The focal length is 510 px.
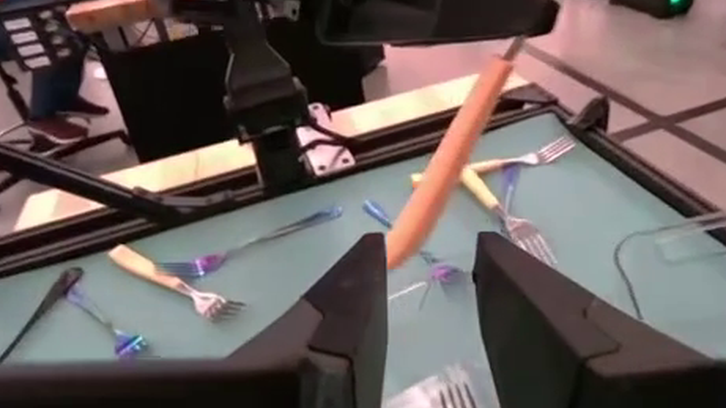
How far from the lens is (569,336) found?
0.215ft

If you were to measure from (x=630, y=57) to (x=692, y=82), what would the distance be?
386mm

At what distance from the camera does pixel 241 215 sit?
61.5 centimetres

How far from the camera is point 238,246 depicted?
572 millimetres

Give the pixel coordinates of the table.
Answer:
[309, 293]

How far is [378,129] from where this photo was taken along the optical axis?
69.4 centimetres

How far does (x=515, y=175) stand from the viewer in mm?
594

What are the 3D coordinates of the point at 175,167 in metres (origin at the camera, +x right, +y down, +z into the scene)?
(-0.256, -0.050, 0.723)

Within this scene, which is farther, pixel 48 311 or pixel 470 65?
pixel 470 65

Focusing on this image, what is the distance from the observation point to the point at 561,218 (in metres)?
0.527

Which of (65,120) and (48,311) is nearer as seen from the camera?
(48,311)

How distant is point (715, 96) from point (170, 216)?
2469 millimetres

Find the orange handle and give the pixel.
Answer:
[437, 191]

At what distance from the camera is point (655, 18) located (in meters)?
2.986

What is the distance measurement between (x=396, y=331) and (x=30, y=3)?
1847 millimetres

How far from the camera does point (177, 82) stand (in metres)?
1.724

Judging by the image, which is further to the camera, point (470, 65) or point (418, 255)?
point (470, 65)

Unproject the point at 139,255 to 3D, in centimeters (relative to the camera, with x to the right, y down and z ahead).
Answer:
(-23.8, 5.5, 57.0)

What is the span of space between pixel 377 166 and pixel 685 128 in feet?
6.416
